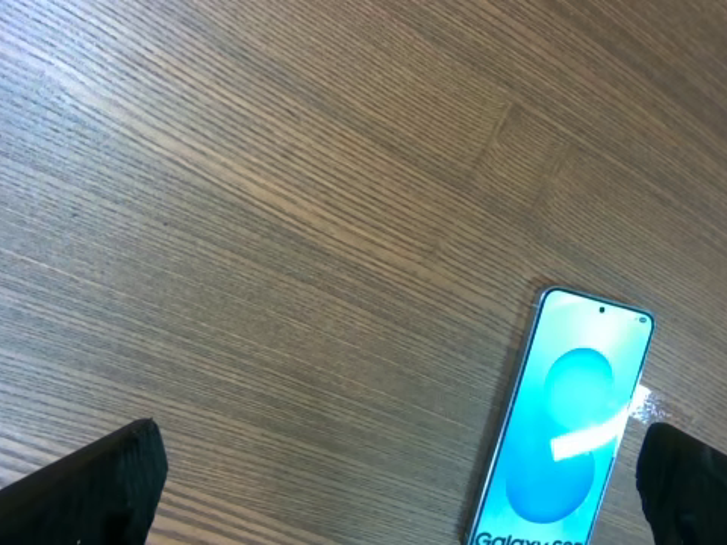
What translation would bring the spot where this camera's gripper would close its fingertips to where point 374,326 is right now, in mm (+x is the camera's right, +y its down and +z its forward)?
(-2, -9, 131)

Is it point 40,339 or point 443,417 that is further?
point 443,417

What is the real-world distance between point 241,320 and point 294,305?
23 millimetres

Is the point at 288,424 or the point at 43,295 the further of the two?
the point at 288,424

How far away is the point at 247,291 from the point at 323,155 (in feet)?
0.22

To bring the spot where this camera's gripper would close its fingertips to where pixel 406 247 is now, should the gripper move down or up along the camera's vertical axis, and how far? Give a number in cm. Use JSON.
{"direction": "up", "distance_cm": 4.5}

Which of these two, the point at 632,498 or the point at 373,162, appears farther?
the point at 632,498

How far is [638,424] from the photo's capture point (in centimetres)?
26.1

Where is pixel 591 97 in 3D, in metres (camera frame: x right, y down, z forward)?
(0.114, -0.087, 0.234)

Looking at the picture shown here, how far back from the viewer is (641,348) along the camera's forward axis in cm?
24.3

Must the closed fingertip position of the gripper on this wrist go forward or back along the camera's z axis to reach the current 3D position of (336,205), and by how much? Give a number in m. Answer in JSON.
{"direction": "forward", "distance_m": 0.122}

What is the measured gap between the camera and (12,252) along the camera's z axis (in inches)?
7.73

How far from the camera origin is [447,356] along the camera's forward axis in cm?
23.4

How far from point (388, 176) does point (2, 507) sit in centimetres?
18.0

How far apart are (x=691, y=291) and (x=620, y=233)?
6.0 cm

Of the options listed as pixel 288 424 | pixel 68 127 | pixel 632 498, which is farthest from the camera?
pixel 632 498

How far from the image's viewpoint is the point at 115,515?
0.09 meters

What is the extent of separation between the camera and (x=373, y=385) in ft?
0.75

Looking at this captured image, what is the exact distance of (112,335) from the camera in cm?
20.6

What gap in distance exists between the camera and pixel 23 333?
0.656 feet

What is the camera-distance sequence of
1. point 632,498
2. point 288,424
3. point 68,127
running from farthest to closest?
point 632,498 → point 288,424 → point 68,127

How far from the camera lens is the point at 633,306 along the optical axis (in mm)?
253

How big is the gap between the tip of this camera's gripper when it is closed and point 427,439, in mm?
152

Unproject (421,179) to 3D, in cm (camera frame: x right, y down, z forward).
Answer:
(2.7, -4.2, 22.3)

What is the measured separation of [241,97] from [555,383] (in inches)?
7.73

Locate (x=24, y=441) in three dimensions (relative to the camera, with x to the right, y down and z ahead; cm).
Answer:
(-13.2, 6.6, 20.4)

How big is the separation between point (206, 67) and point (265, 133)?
0.03 m
